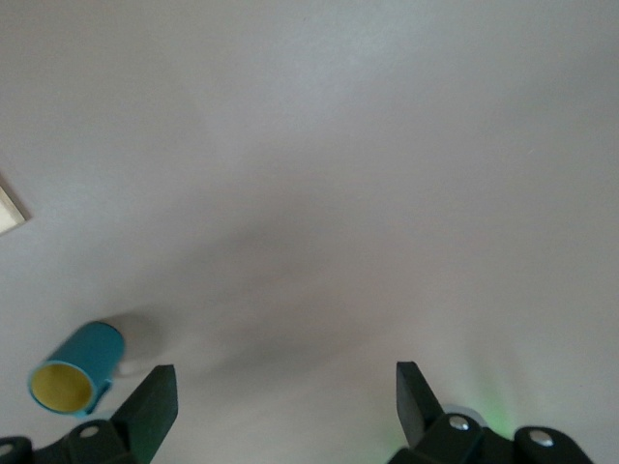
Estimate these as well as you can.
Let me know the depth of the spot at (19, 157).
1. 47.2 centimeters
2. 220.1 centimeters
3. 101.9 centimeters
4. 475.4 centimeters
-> 1.
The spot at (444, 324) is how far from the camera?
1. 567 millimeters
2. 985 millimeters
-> 1.
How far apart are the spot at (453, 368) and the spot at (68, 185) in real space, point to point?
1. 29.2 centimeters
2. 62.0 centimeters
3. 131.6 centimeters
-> 2.
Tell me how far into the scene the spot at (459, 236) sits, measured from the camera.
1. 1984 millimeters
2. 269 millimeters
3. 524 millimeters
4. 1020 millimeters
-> 3.
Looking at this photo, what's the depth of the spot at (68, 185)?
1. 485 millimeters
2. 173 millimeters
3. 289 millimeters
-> 1.
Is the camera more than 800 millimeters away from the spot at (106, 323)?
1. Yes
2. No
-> 2.
